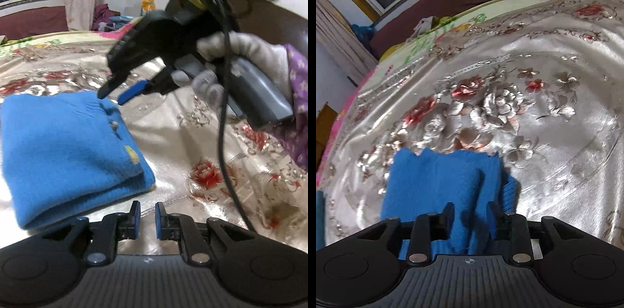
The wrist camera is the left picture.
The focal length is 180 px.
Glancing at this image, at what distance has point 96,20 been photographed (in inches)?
57.04

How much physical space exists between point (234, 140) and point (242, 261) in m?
0.34

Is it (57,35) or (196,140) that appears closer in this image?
(196,140)

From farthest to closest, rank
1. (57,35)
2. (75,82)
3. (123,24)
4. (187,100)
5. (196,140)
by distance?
(123,24), (57,35), (187,100), (75,82), (196,140)

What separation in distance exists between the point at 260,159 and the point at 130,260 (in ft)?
1.20

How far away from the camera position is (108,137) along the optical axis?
8.06 inches

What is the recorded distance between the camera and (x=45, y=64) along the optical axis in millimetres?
448

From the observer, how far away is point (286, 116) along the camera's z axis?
0.11 meters

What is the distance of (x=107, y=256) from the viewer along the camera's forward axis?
0.191 ft

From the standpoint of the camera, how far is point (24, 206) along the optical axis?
13.2 centimetres

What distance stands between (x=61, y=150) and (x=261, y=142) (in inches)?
17.44

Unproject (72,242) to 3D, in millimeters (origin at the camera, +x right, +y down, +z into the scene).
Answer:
(-36, 38, 64)

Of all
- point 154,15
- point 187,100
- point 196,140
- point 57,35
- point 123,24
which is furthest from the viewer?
point 123,24

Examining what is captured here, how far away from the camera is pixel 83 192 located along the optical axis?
16.6cm

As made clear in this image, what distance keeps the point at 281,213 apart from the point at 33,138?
0.37 m

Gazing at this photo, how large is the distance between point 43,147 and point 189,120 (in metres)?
0.27

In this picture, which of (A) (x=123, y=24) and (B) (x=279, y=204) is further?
(A) (x=123, y=24)

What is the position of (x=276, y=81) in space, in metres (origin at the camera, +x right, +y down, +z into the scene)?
(0.107, -0.065, 0.118)

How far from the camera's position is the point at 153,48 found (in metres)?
0.16

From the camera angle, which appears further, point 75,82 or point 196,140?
point 75,82

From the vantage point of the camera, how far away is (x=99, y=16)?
143.1 cm

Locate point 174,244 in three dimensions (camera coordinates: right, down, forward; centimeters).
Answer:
(2.3, 9.8, 17.5)

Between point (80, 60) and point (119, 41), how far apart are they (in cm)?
45.7
